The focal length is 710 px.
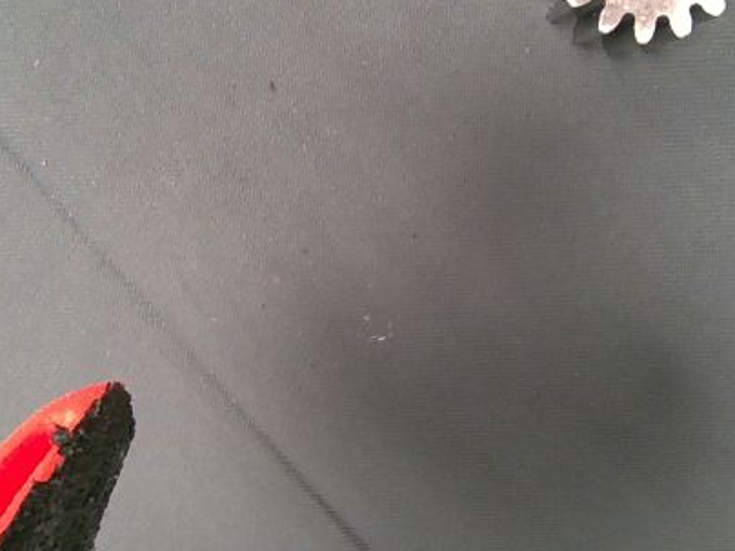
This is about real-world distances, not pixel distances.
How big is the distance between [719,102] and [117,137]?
150 mm

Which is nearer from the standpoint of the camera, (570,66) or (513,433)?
(570,66)

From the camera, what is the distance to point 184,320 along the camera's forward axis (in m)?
0.189

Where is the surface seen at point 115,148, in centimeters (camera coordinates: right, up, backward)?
(-6.4, 3.2, -18.0)

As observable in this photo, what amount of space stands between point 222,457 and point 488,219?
0.097 metres

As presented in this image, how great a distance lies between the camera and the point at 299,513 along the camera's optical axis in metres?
0.199

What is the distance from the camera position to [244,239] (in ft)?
0.601

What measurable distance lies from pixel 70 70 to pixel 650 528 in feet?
0.641

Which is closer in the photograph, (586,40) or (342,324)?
(586,40)

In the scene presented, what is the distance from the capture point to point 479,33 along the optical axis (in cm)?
16.9

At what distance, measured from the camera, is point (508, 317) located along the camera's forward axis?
184 millimetres

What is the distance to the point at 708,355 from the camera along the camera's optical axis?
0.183 m

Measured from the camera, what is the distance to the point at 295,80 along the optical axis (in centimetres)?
17.4

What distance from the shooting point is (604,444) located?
0.190 m

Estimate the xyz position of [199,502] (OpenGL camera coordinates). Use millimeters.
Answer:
(-47, -63, -200)

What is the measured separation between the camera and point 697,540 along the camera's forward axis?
0.638ft

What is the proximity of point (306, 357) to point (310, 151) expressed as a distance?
0.054m

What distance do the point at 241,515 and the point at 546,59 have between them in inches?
5.77

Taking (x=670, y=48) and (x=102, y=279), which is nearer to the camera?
(x=670, y=48)

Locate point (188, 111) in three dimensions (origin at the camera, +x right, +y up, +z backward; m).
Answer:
(-0.045, 0.041, -0.177)

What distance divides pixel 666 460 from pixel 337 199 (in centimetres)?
11.3
